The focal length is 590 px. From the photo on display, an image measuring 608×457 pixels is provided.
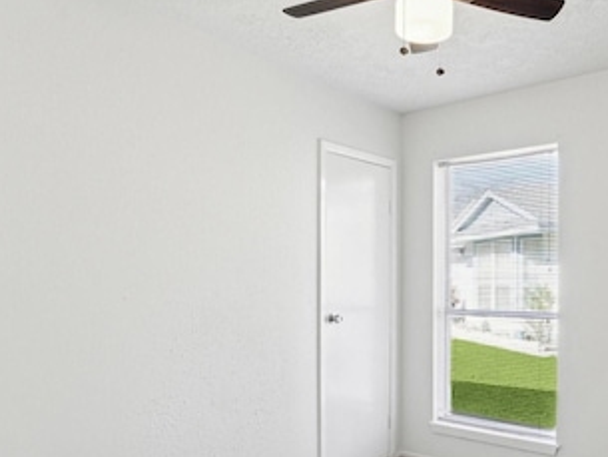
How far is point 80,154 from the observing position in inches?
103

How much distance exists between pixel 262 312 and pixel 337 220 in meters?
0.80

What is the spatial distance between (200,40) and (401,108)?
151cm

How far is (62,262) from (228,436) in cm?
115

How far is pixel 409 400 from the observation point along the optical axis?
13.0ft

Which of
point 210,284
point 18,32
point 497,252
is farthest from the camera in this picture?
point 497,252

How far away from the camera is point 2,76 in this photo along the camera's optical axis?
244 cm

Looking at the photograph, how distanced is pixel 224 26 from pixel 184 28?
18 centimetres

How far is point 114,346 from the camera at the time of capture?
266 cm

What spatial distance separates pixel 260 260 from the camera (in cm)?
324

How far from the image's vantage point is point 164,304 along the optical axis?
2834 millimetres

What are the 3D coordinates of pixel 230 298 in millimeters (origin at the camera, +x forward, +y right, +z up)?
(3089, -348, -360)

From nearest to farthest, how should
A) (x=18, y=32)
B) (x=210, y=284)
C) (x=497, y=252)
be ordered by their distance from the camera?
(x=18, y=32) < (x=210, y=284) < (x=497, y=252)

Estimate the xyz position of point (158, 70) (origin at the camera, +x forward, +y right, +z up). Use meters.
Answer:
(2.89, -0.61, 0.69)

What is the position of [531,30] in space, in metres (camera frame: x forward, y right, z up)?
(2.70, 1.07, 0.92)

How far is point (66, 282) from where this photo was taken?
2.54 meters

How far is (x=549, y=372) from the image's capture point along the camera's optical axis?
369cm

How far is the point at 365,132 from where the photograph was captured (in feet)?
12.7

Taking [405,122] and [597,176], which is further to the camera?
[405,122]

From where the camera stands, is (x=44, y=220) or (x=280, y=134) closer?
(x=44, y=220)

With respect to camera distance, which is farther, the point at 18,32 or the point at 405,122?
the point at 405,122

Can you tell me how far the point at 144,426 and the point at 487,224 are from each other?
7.61 feet

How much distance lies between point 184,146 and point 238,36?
602 mm
